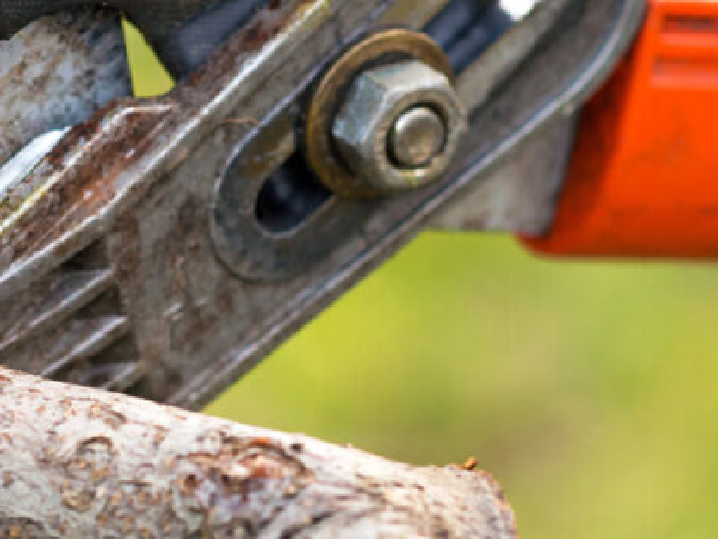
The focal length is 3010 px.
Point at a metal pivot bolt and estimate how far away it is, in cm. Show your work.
Position in the image: (386, 117)
Opposite edges: (338, 193), (431, 42)
Span in pixels = √((431 - 338)² + (193 - 42)²) = 177 px
Actual span ≈ 1.8 cm
Distance from the camera = focal length · actual span / span in pixels = 3010 · 1.8 / 177 = 30.6 cm
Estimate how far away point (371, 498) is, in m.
0.25
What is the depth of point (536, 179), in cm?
33.2
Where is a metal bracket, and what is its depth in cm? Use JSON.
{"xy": [224, 178], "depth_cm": 30.8}
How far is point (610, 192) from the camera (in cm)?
32.9
